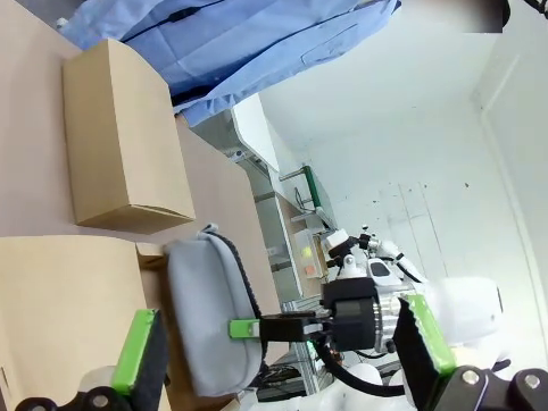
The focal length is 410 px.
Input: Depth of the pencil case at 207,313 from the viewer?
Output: 19.3 inches
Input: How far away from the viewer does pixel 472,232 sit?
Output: 132.5 inches
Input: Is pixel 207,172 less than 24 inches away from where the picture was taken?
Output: no
